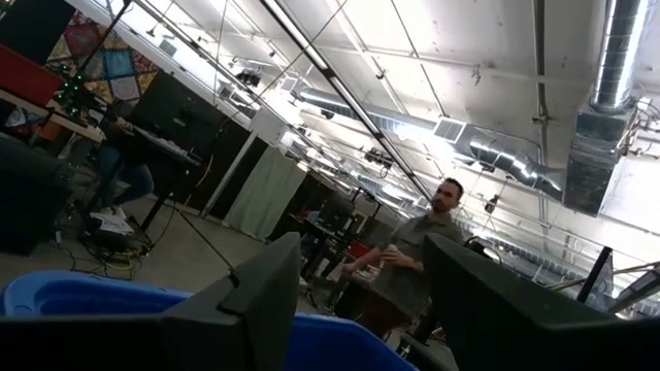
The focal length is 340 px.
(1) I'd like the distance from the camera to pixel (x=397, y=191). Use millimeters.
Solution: Looks like 5460 millimeters.
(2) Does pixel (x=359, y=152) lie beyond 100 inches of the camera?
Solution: Yes
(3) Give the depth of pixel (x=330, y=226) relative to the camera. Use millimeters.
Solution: Somewhere near 4929 millimeters.
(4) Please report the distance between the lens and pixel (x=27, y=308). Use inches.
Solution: It's about 8.8 inches away.
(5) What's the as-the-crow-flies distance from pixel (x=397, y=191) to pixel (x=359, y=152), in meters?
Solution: Estimated: 0.899 meters.
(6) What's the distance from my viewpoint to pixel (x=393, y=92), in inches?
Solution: 159.4 inches or so.
